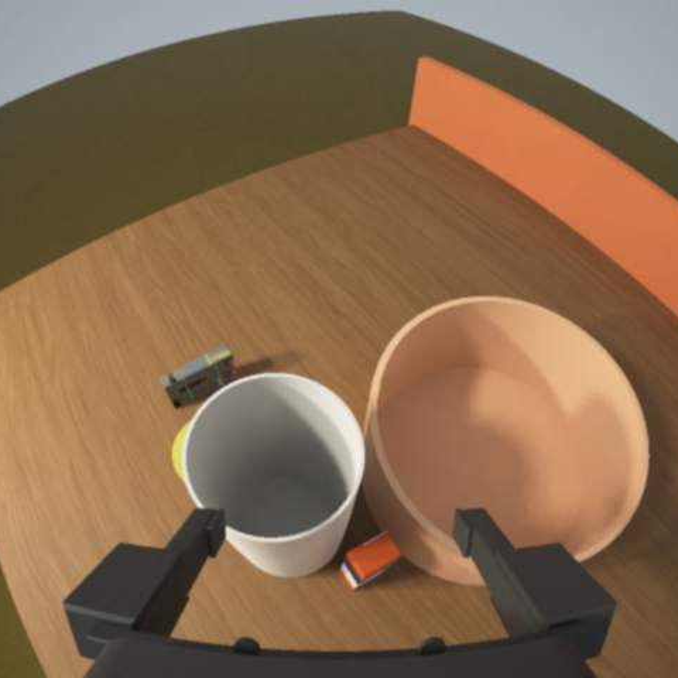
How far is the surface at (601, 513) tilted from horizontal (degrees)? 88
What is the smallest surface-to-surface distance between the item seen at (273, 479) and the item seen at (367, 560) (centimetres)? 1
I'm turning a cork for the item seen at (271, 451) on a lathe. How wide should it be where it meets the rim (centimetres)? 8
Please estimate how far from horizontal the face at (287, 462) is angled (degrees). 89
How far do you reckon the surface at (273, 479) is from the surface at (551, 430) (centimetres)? 25
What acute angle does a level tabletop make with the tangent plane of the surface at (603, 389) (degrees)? 89
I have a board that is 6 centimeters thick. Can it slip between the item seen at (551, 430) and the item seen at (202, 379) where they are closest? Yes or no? Yes
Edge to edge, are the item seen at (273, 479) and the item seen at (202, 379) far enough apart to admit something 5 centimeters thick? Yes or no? Yes
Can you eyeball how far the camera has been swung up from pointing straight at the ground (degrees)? 37
